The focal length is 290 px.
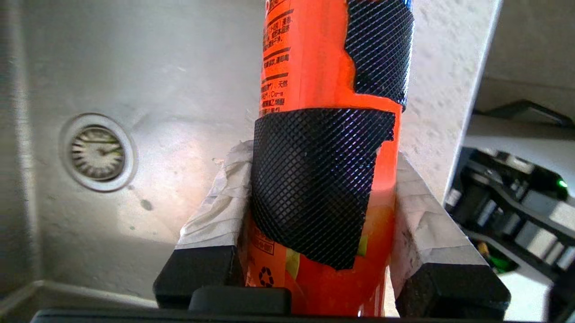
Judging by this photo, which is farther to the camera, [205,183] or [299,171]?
[205,183]

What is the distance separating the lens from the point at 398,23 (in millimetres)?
102

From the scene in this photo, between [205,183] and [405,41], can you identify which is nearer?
[405,41]

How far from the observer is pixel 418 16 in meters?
0.16

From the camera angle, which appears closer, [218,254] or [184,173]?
[218,254]

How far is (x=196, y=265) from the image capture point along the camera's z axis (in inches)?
3.15

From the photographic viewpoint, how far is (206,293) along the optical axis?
0.07 m

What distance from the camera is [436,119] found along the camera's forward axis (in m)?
0.17

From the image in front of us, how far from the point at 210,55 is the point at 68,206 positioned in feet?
1.02

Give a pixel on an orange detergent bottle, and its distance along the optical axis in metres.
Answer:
[310,80], 0.099 metres

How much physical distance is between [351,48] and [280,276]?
0.08m

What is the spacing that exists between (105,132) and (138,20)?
0.520 ft

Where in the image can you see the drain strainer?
(98, 152)

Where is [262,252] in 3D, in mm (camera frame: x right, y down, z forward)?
(-9, 32, 107)

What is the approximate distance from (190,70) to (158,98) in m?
0.06

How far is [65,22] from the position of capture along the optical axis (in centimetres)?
38.0

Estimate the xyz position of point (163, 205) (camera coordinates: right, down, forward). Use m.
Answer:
(-0.185, 0.060, 0.433)

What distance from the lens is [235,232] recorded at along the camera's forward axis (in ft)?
0.30

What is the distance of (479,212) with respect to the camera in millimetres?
806
